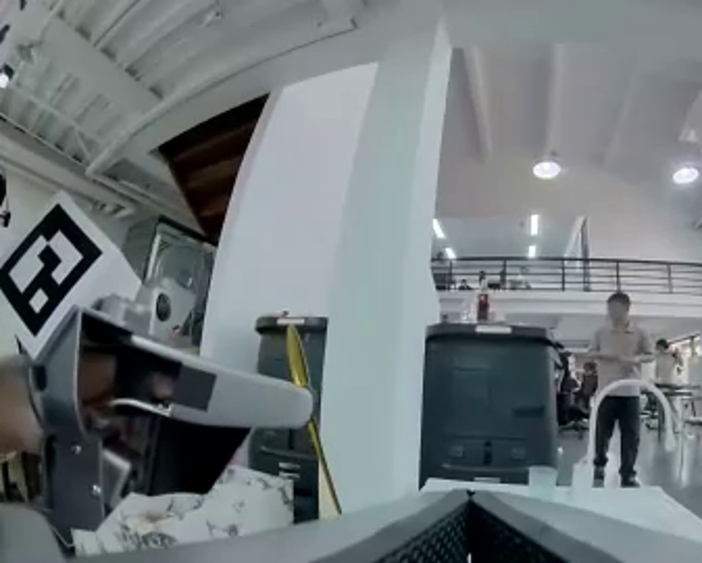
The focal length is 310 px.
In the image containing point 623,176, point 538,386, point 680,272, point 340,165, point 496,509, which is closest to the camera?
point 496,509

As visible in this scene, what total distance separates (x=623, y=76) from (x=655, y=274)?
3.714 m

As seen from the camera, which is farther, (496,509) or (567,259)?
(567,259)

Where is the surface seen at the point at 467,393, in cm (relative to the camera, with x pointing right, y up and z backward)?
(39.9, -39.7, -101.7)

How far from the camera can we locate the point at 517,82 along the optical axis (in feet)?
13.696

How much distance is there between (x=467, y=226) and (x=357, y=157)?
5933 millimetres

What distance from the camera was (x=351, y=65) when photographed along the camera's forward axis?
5.242 feet

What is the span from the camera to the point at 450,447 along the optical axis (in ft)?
3.210

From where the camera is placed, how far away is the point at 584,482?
1.721 ft

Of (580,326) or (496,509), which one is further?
(580,326)

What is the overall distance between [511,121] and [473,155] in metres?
1.137

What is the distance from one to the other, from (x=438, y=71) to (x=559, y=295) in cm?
549.7

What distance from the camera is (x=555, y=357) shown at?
1.009 meters

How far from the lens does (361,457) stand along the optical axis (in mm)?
734

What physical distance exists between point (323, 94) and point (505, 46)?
3430mm

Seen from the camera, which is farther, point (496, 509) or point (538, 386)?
point (538, 386)

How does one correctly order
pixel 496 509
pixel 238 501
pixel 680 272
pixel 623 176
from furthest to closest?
pixel 623 176
pixel 680 272
pixel 238 501
pixel 496 509

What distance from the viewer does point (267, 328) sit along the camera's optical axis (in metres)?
1.369

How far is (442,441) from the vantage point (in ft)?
3.277

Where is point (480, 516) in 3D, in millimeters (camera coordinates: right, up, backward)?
(35, -72, -74)

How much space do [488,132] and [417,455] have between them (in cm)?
598.2

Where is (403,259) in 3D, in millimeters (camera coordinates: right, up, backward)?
(134, 60, -838)

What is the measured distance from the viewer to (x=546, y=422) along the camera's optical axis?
884 mm
